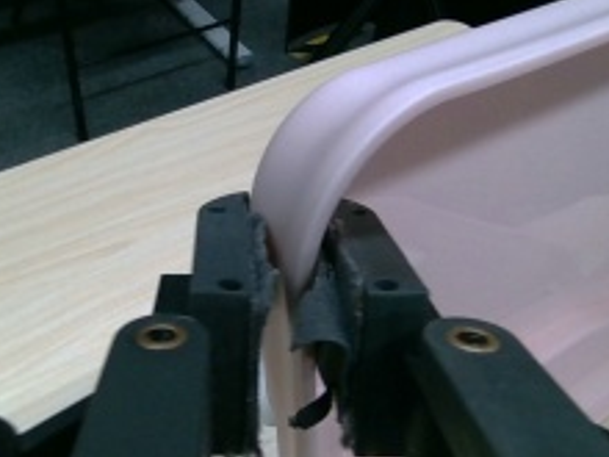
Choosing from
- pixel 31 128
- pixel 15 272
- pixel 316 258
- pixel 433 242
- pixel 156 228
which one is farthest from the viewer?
pixel 31 128

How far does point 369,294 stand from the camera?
0.08 m

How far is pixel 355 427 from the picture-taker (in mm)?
82

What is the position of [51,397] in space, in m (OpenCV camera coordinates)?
(-0.145, 0.097, 0.331)

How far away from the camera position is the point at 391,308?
0.08m

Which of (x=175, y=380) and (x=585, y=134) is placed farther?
(x=585, y=134)

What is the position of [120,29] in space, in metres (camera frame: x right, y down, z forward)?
(-0.560, -0.607, 1.760)

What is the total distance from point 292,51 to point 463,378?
164.9 cm

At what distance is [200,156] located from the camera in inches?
19.10

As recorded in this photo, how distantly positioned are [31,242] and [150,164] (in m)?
0.11

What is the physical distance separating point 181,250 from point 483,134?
29.5 centimetres

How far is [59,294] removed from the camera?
37.7 cm

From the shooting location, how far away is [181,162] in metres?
0.48

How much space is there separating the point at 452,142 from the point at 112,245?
316 mm

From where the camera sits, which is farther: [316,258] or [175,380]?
[316,258]

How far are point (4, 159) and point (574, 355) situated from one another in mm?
1382

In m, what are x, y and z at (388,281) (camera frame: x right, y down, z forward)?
(0.011, 0.007, 0.081)

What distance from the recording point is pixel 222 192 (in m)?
0.46

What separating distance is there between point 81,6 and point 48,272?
1.70m

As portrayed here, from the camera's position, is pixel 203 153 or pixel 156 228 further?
pixel 203 153

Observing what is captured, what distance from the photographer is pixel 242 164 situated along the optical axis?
0.48 metres

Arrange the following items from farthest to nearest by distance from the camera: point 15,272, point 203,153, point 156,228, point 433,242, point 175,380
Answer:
point 203,153
point 156,228
point 15,272
point 433,242
point 175,380

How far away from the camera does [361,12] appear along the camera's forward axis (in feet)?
4.99
